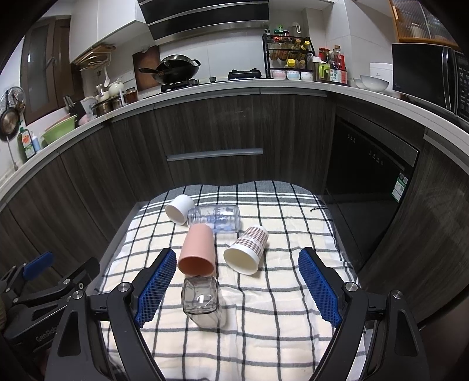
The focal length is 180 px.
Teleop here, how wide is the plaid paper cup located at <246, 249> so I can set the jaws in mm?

62

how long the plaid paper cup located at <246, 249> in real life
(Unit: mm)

104

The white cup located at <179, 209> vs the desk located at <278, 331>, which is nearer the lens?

desk

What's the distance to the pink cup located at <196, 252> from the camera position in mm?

324

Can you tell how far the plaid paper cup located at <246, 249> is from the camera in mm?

323

